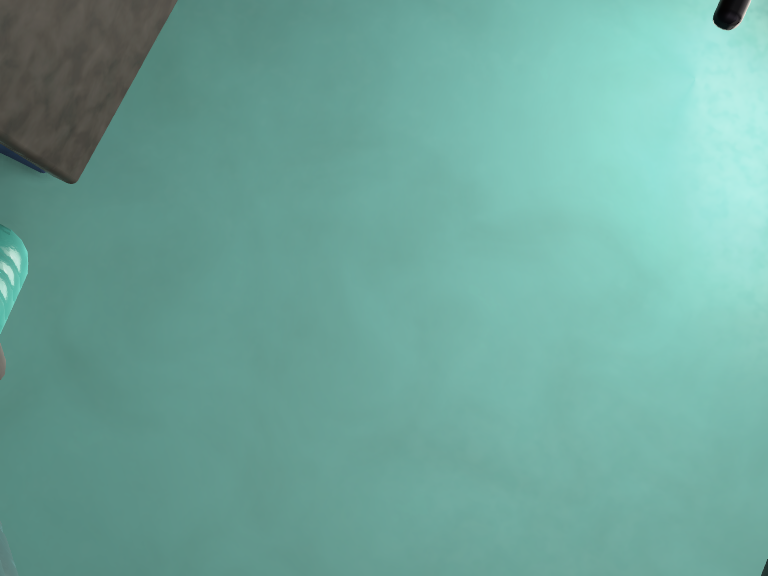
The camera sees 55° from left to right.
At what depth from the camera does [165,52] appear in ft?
6.801

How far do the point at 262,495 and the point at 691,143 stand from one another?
1534mm

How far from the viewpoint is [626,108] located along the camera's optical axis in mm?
2085

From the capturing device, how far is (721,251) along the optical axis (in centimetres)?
204.4

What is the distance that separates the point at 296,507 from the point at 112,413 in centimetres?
55.1

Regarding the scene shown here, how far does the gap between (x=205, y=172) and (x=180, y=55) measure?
0.347 m

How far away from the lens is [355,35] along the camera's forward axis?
209.1cm

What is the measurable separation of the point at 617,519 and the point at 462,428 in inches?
18.73

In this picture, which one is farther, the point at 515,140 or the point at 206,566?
the point at 515,140

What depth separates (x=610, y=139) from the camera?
6.803 ft

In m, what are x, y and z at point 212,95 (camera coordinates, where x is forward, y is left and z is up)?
(2.062, 0.482, 0.541)

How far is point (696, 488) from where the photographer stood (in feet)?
6.463

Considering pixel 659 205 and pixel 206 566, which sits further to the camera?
pixel 659 205

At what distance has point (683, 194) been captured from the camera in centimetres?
206.0

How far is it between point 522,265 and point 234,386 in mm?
851

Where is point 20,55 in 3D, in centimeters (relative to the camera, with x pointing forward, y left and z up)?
(90.5, 44.8, 28.6)

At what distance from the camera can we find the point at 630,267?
80.06 inches

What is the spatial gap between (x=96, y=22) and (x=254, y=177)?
1014 millimetres

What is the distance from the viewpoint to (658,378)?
2001 millimetres

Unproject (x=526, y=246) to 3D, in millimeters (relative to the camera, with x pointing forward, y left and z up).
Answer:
(2034, -395, 115)

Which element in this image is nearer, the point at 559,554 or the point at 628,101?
the point at 559,554
